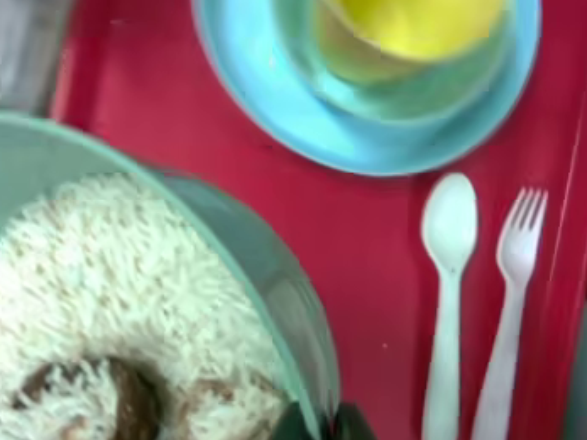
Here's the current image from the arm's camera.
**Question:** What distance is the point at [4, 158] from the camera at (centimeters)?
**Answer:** About 12.7 cm from the camera.

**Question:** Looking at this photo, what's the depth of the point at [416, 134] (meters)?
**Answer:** About 0.293 m from the camera.

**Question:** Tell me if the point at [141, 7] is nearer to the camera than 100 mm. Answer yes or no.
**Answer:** No.

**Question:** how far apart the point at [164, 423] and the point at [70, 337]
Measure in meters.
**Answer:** About 0.031 m apart.

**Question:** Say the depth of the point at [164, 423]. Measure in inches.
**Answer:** The point at [164, 423] sits about 5.2 in away.

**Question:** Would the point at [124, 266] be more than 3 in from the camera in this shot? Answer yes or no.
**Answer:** Yes.

